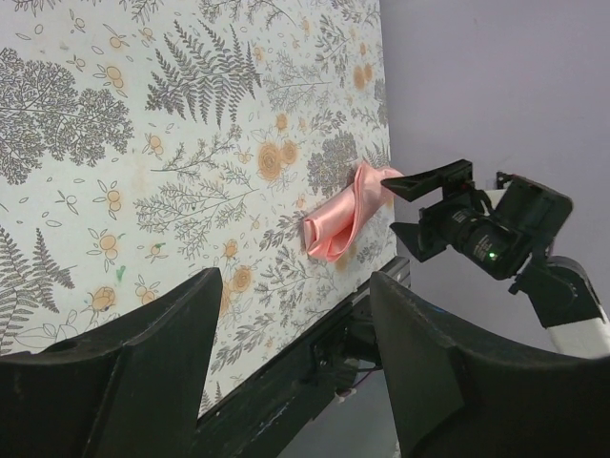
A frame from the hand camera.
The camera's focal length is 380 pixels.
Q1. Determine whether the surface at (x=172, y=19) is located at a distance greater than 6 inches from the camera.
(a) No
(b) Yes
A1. b

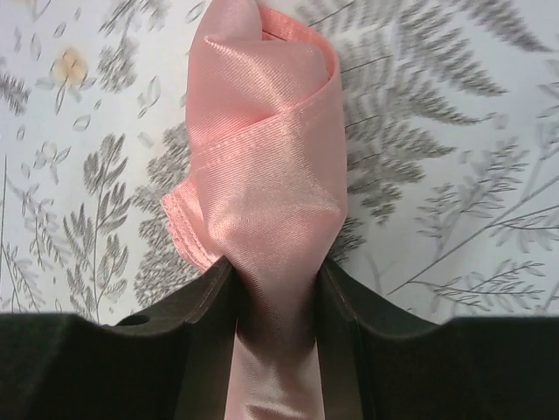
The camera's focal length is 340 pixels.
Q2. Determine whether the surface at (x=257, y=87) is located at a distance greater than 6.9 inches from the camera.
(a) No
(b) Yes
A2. a

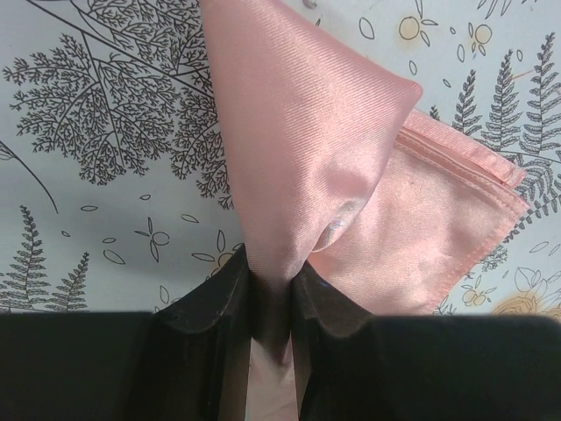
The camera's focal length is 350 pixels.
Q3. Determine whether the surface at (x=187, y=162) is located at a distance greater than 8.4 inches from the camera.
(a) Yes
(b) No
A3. b

